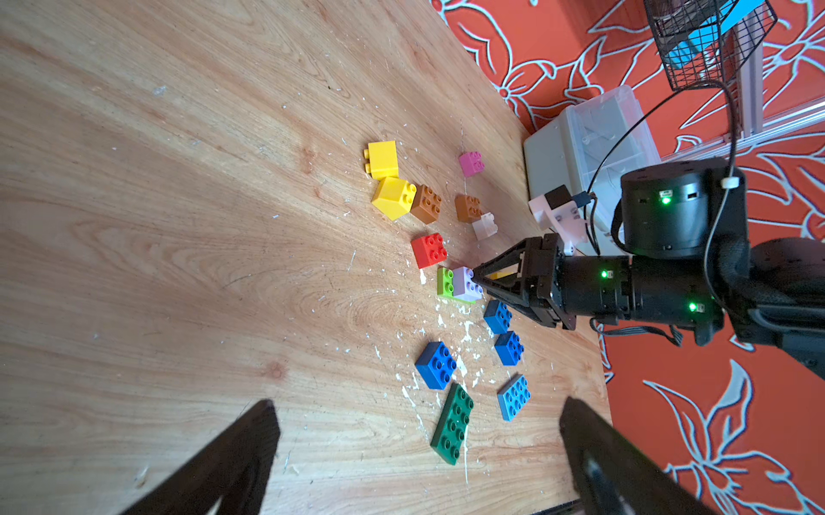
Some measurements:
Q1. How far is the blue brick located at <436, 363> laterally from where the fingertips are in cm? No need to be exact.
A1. 2 cm right

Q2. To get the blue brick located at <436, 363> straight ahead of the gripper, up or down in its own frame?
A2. down

